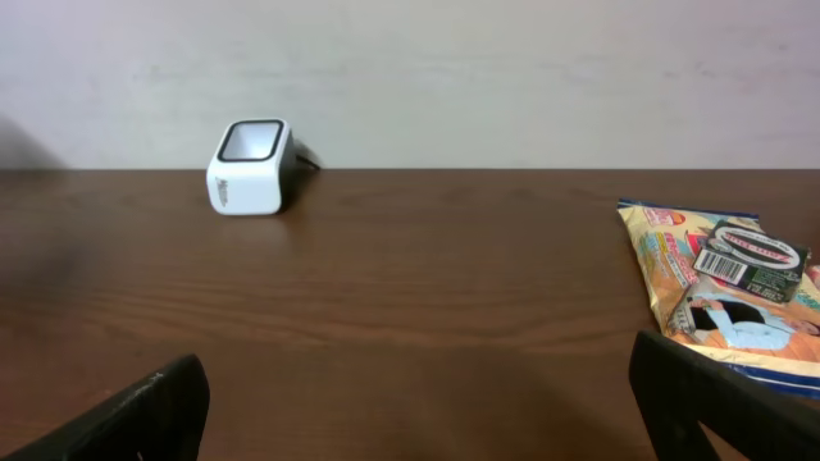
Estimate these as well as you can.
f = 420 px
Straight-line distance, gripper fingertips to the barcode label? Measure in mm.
332

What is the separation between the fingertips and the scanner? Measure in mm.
446

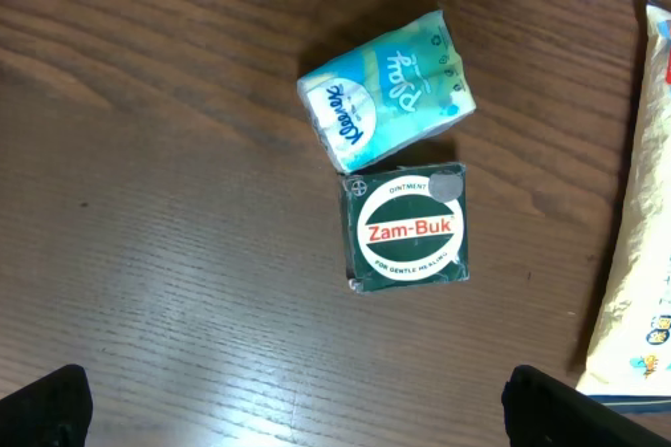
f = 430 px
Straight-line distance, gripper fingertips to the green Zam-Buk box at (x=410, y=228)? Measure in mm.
148

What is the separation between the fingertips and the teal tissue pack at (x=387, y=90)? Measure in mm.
155

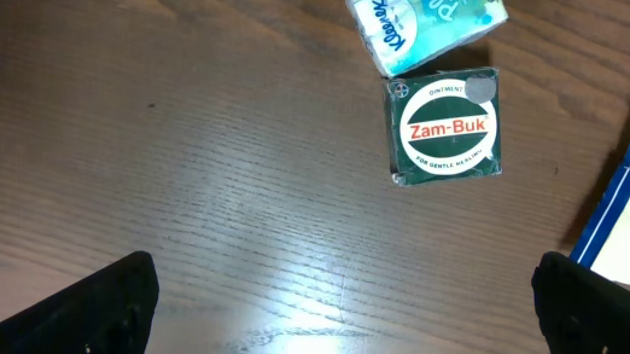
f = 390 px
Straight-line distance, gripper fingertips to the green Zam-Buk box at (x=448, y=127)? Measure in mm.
148

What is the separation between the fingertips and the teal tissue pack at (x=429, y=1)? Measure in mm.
155

